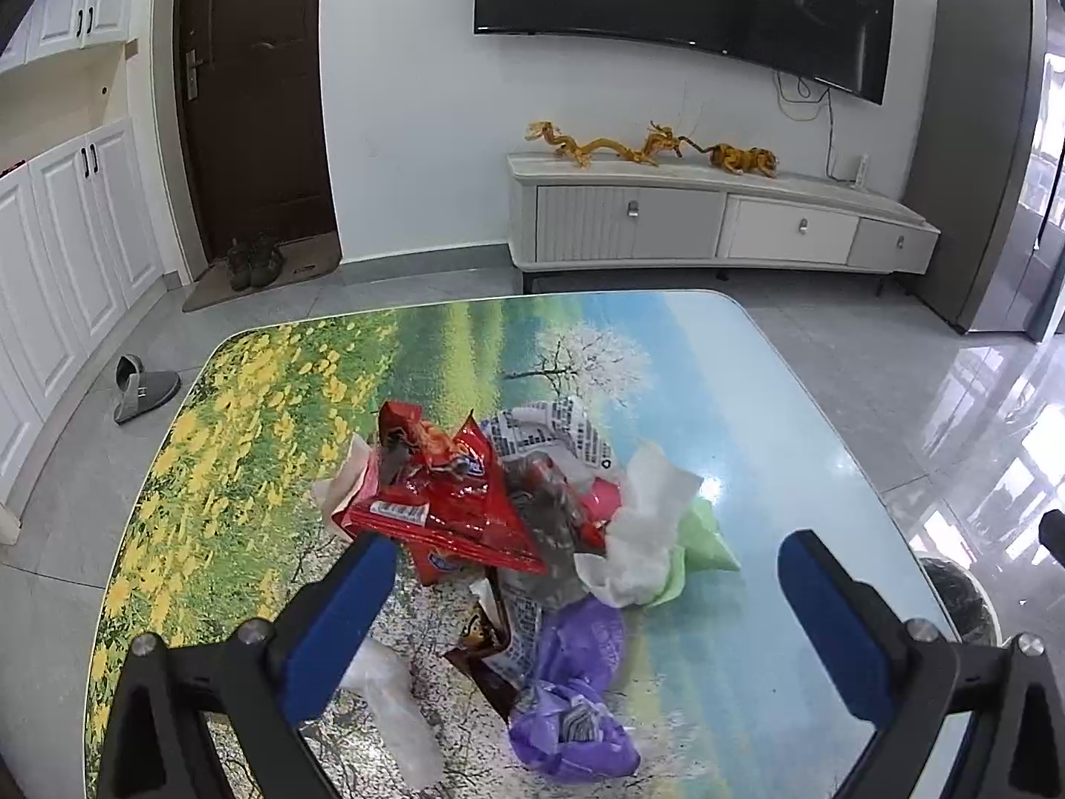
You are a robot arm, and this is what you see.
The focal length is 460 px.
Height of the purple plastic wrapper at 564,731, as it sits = 5 centimetres
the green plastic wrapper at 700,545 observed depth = 22 centimetres
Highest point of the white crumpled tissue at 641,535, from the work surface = 8 centimetres
